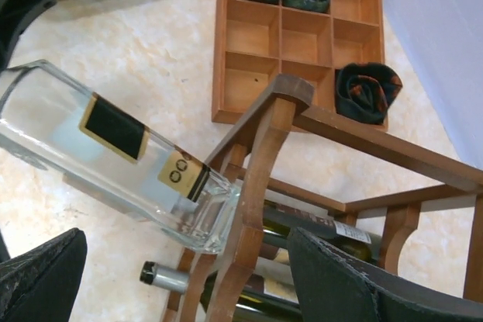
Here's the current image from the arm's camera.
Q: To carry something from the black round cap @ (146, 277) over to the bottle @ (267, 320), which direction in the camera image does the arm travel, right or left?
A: right
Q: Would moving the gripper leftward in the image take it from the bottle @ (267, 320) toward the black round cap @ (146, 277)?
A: yes
